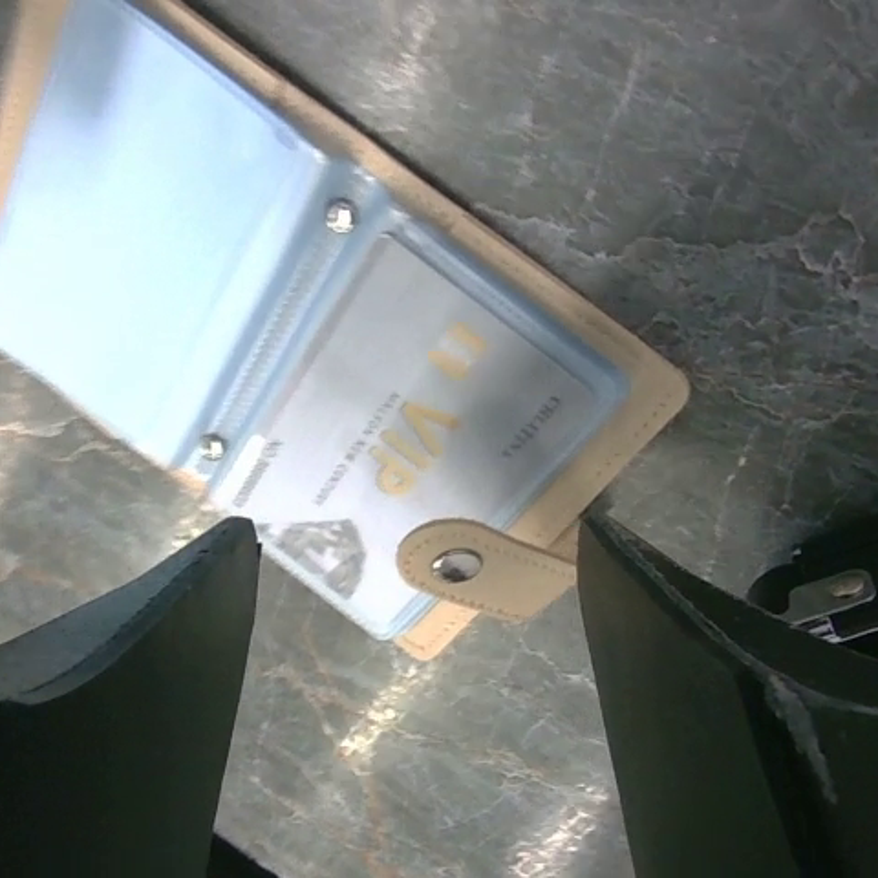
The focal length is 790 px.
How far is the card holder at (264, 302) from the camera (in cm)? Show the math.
True span ≈ 16.1 cm
Edge pixels: (0, 112), (564, 530)
Apparent span = √((564 - 0)² + (530 - 112)²) = 702 px
Distance = focal length · true span / apparent span = 790 · 16.1 / 702 = 18.1 cm
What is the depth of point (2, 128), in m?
0.182
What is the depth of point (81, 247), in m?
0.179
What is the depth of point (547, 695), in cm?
20.7
